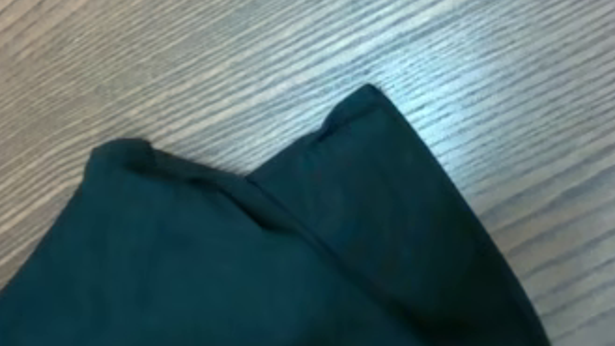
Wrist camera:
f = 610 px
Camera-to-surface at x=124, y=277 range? 31.1 centimeters
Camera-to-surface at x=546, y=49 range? 27.1 centimeters
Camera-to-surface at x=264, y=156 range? 30.1 centimeters
